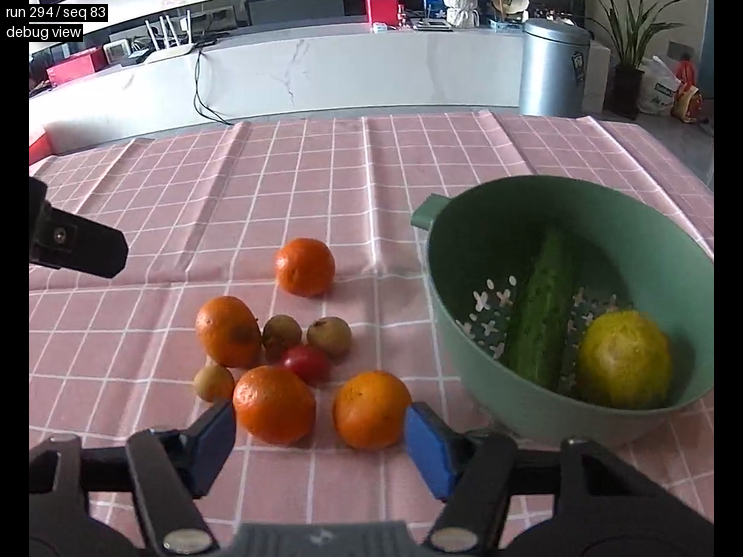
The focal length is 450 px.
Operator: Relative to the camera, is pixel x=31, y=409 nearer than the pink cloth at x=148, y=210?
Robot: yes
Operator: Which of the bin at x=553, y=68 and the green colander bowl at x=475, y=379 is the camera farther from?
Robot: the bin
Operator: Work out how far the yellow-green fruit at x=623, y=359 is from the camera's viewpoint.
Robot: 0.217 m
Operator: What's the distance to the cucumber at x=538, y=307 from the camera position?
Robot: 0.263 m
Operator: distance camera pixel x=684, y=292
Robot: 0.254 m
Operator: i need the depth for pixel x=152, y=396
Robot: 0.267 m
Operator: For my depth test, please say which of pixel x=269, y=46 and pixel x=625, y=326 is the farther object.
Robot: pixel x=269, y=46
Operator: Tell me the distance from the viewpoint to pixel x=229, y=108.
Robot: 1.650 m
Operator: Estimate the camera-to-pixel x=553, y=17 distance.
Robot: 1.571 m
